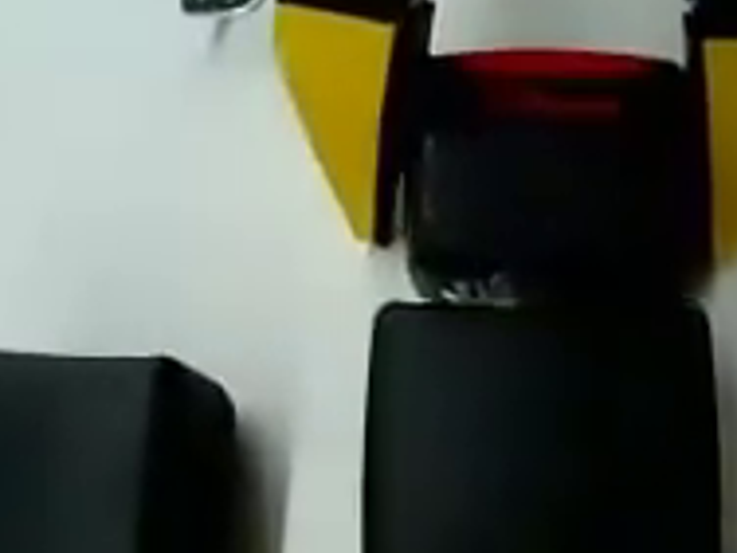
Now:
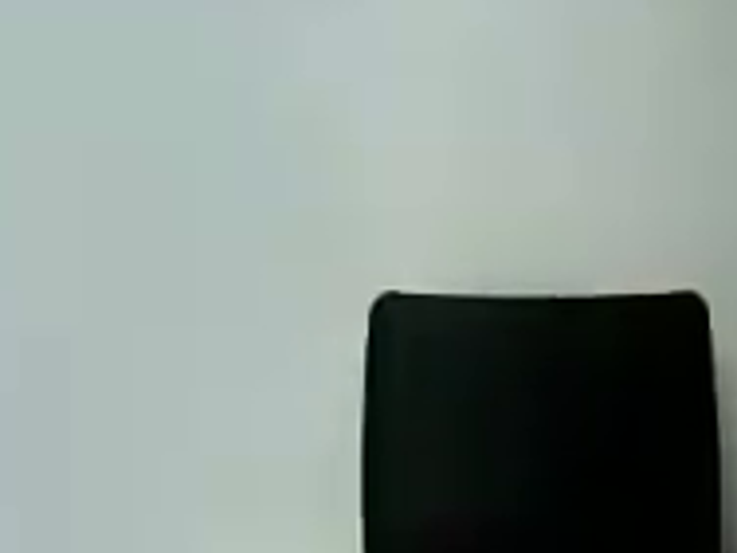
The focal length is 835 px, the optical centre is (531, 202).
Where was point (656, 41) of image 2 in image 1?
[243, 125]
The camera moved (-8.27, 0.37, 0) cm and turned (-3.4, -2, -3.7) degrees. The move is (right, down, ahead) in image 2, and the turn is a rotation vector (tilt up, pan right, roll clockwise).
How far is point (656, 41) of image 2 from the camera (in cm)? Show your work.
Same point in image 1: (243, 125)
Lens distortion: too large to triangulate
Depth: about 17.6 cm
